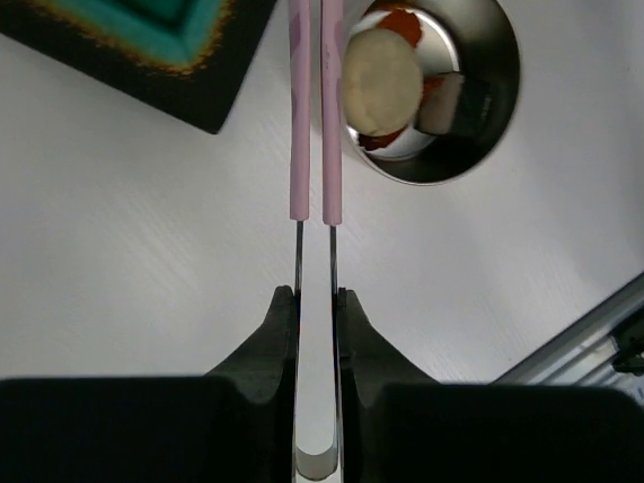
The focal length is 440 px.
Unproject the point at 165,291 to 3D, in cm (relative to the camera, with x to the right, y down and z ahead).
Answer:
(-11.0, 3.5, 30.9)

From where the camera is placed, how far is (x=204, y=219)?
0.300m

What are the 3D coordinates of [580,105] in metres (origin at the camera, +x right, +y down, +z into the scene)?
(0.204, -0.107, 0.341)

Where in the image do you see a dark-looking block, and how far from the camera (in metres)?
(447, 102), 0.275 metres

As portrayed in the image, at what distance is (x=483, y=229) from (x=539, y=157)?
72 millimetres

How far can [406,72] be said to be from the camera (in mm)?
251

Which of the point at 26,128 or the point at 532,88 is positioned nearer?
the point at 26,128

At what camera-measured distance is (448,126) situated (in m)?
0.273

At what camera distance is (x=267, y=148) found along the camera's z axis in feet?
0.968

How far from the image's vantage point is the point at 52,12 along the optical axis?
230 mm

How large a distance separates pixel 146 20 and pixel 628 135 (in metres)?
0.375

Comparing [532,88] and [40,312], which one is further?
[532,88]

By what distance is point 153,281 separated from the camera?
30.5 cm

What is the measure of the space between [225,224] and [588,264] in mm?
324

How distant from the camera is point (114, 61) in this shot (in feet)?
0.788

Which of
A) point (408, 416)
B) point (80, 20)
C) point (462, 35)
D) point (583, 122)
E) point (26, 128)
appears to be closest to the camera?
point (408, 416)

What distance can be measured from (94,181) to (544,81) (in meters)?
0.326

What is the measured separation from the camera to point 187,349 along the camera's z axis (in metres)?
0.327
